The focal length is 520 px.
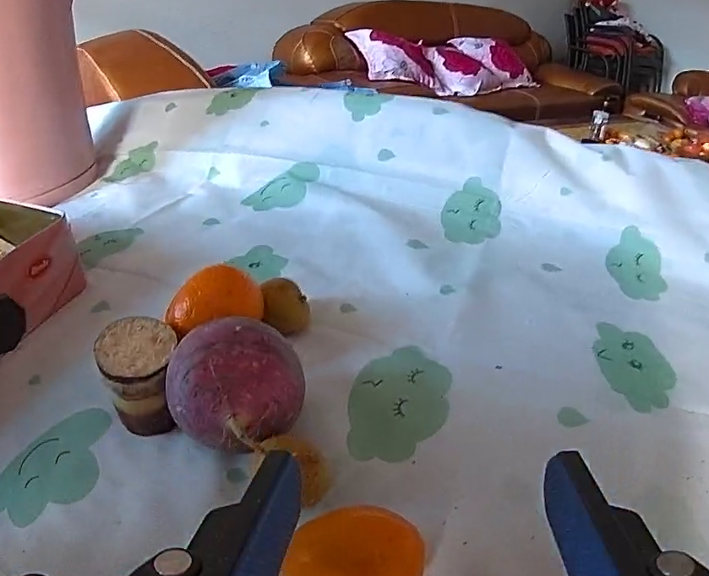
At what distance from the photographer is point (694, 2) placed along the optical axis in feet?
9.694

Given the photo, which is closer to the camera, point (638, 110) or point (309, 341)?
point (309, 341)

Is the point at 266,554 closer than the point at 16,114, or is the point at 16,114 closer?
the point at 266,554

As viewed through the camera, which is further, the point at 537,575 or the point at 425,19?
the point at 425,19

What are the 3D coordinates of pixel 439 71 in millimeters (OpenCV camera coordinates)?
(402, -1110, 2460)

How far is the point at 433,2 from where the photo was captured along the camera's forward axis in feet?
9.322

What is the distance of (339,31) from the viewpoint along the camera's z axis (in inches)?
97.24

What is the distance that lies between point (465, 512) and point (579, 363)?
104mm

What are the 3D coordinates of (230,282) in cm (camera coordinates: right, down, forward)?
(-5.4, -0.3, 22.0)

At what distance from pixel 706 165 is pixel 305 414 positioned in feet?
1.149

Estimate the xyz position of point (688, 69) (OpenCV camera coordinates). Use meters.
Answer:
(2.550, -1.802, 3.214)

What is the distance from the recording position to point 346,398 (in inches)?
8.46

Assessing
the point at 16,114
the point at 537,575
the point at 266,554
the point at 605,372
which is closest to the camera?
the point at 266,554

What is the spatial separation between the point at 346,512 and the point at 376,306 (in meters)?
0.145

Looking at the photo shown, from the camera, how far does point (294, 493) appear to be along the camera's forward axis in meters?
0.108

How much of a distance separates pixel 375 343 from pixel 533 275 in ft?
0.384

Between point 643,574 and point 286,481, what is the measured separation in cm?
7.2

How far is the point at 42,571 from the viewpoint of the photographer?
0.139 m

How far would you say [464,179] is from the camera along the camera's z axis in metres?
0.376

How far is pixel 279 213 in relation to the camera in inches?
14.61

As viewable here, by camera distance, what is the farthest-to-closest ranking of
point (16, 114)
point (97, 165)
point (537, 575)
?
1. point (97, 165)
2. point (16, 114)
3. point (537, 575)

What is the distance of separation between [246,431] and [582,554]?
11.6 cm

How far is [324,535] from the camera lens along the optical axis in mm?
132
